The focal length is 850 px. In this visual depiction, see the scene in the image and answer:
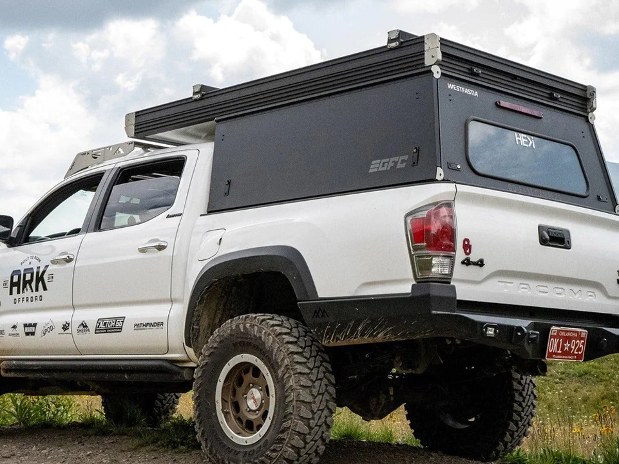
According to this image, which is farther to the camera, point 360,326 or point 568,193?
point 568,193

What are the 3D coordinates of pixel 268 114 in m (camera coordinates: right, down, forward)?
(-0.25, -0.74, 5.31)

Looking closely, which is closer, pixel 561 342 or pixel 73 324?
pixel 561 342

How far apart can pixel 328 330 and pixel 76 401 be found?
6672mm

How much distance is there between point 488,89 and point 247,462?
2524 millimetres

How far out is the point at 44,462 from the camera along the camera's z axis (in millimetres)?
5844

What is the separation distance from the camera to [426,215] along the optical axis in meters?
4.23

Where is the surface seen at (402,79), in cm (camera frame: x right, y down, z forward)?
(51, -84, 467)

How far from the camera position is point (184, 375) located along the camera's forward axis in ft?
17.7

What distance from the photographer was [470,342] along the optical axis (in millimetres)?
4717

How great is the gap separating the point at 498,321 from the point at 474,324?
18 cm

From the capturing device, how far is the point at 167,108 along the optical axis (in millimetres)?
6142

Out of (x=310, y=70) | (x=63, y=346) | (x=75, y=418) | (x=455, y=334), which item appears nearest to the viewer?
(x=455, y=334)

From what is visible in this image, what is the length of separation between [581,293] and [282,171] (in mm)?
1881

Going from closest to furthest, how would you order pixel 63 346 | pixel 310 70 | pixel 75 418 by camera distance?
pixel 310 70, pixel 63 346, pixel 75 418

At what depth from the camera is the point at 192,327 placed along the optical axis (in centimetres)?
527

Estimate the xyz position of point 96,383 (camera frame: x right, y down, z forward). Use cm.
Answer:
(-160, 115, 634)

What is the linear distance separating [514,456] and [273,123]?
296cm

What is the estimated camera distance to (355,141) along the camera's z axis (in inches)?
187

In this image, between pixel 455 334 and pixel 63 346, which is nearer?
pixel 455 334

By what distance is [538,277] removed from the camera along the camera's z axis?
468 centimetres

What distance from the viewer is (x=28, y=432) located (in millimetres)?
7619

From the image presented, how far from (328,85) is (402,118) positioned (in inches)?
24.2
